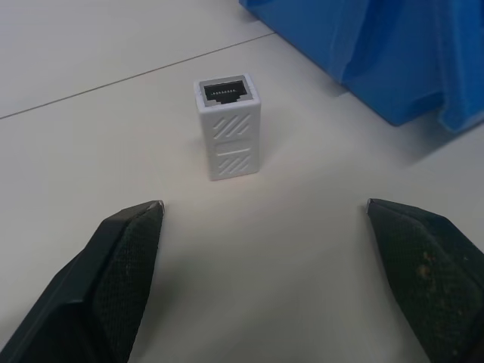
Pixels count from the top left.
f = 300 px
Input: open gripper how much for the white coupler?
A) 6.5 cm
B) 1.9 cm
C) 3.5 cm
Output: B)
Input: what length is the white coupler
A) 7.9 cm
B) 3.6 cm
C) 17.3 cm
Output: B)
